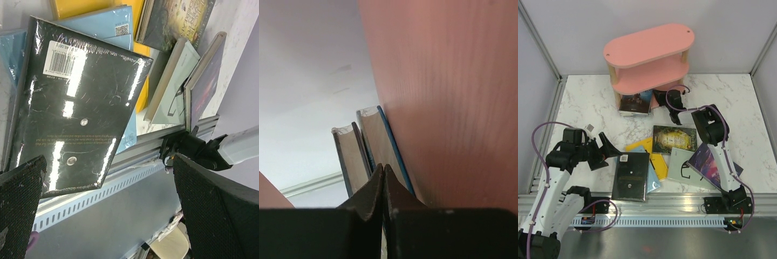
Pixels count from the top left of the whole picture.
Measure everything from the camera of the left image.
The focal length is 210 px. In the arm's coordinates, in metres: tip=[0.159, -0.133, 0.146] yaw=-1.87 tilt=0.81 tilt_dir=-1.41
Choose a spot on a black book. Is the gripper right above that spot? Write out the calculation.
Black book: pixel (81, 108)
Going straight down, the gripper lands at: (37, 109)
Error right in the picture ≈ 0.048 m
Error up in the picture ≈ -0.012 m
Picture right, in the arm's axes = (cos(yaw), sin(yaw)) = (cos(-1.87), sin(-1.87)) = (-0.295, -0.956)
Picture up, in the arm's axes = (-sin(yaw), cos(yaw)) = (0.956, -0.295)
Move = error right * picture right + error up * picture up = 0.048 * (-0.295, -0.956) + (-0.012) * (0.956, -0.295) = (-0.026, -0.042) m
Goal = tip + move = (0.159, -0.133) + (-0.026, -0.042) = (0.133, -0.175) m
Distance to move = sqrt((-0.026)^2 + (-0.042)^2) = 0.049 m
Lined up (within 0.02 m)? 0.049 >= 0.02, so no
